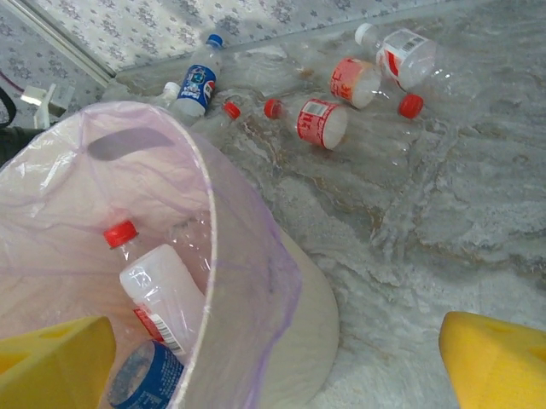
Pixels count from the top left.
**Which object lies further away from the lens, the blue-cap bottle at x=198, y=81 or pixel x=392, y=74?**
blue-cap bottle at x=198, y=81

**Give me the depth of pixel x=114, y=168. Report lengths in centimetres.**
30.5

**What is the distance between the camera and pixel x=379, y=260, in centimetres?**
41.0

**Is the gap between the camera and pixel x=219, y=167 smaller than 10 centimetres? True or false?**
false

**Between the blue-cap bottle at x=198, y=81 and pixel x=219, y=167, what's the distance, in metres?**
0.493

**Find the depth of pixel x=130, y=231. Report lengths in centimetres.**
34.5

